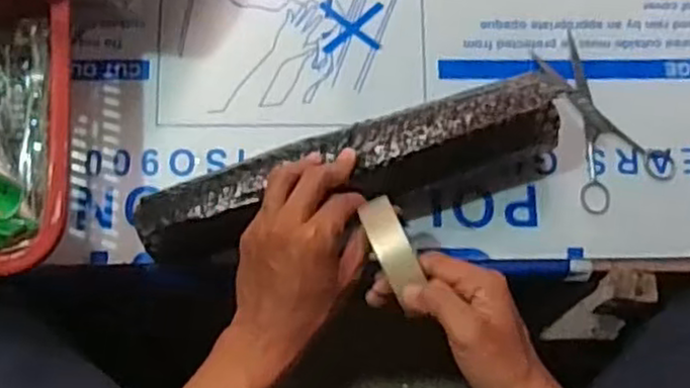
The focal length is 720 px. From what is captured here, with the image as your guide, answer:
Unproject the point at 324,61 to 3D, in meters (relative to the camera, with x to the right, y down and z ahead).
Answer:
(-0.019, -0.123, 0.667)

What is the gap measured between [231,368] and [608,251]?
0.353 metres

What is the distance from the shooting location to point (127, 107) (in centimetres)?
65.3

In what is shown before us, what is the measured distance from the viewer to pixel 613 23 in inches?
26.73

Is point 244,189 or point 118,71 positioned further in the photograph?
point 118,71

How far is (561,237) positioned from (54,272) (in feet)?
1.445

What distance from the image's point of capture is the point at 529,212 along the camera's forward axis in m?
0.647

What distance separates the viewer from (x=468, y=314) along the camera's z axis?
46.7 centimetres

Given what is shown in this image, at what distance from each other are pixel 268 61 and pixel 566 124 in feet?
0.909

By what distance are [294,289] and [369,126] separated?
159mm

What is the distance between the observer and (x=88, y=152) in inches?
25.54

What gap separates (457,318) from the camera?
1.537 feet

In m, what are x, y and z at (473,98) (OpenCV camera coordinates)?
(0.106, -0.078, 0.591)

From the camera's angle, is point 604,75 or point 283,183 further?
point 604,75

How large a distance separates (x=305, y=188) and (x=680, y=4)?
16.44 inches

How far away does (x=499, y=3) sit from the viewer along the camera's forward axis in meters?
0.681

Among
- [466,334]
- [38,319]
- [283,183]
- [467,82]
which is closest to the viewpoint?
[466,334]

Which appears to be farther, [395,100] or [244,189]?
[395,100]

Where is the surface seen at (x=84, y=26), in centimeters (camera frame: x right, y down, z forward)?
(-23.6, -15.1, 65.2)

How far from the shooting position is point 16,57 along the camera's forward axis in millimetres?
630

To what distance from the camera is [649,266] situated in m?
0.644

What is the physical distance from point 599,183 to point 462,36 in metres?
0.183

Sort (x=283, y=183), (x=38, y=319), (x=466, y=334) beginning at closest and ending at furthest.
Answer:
(x=466, y=334)
(x=283, y=183)
(x=38, y=319)
